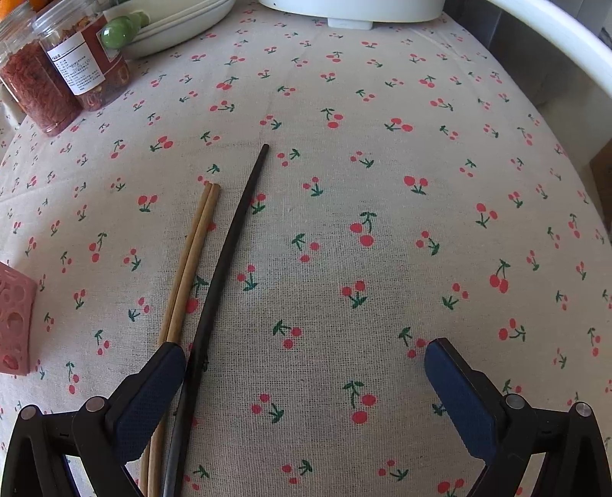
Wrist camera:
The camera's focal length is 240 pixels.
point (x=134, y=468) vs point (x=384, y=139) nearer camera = point (x=134, y=468)
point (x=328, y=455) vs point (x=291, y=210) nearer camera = point (x=328, y=455)
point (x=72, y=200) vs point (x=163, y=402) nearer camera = point (x=163, y=402)
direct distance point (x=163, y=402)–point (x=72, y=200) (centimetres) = 16
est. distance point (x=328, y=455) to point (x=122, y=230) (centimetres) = 15
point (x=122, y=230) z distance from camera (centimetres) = 14
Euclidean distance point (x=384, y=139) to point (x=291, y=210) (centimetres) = 7
